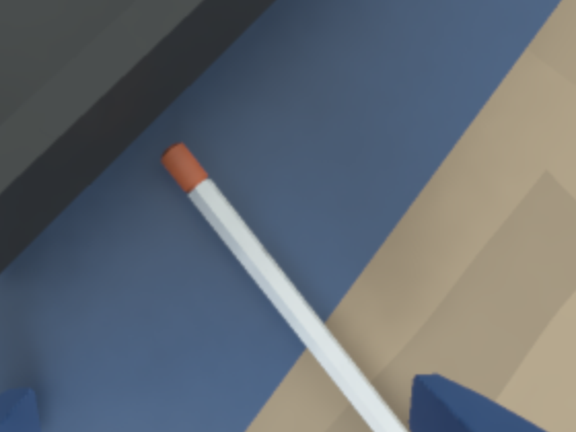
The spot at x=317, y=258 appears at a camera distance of 12.4 cm.
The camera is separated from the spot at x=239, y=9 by 11.2 cm.
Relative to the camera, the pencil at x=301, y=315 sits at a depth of 11.3 cm.
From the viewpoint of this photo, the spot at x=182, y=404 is 10.5 cm away.
